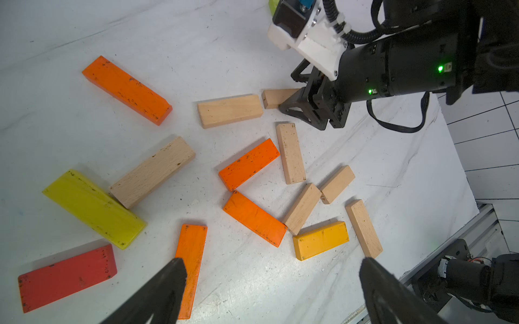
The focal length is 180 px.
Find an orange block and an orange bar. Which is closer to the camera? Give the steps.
Orange block: at (101, 72), depth ≈ 20.6 cm
Orange bar: at (247, 165), depth ≈ 25.1 cm
Compare the depths: 20.6 < 25.1
Closer to the camera: orange block
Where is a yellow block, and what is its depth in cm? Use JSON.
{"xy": [73, 190], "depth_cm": 17.9}
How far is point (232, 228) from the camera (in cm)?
24.1
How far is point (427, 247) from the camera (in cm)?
37.6
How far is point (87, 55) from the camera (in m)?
0.216
